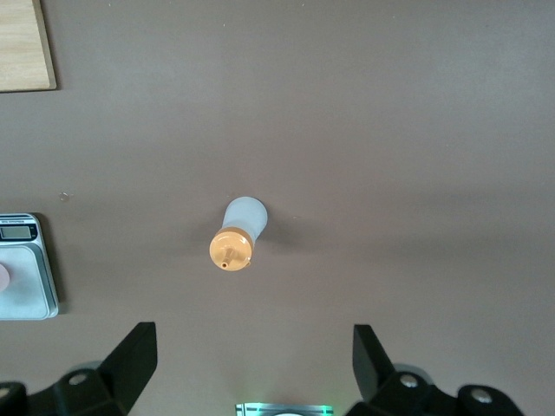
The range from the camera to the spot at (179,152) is 55 centimeters.
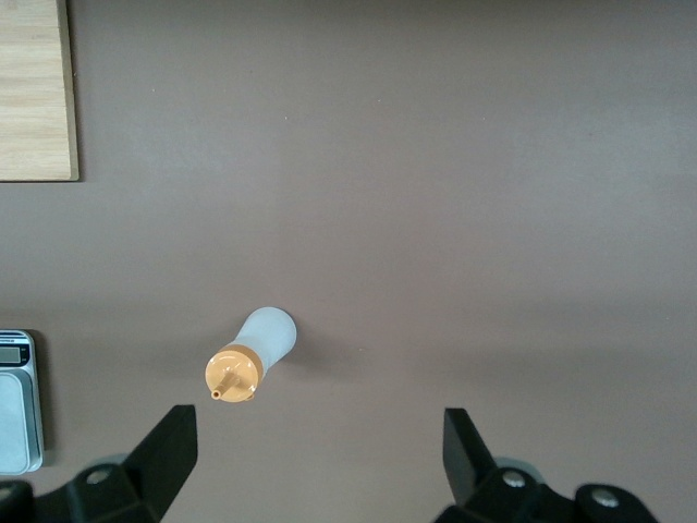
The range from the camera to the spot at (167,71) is 53 centimeters.
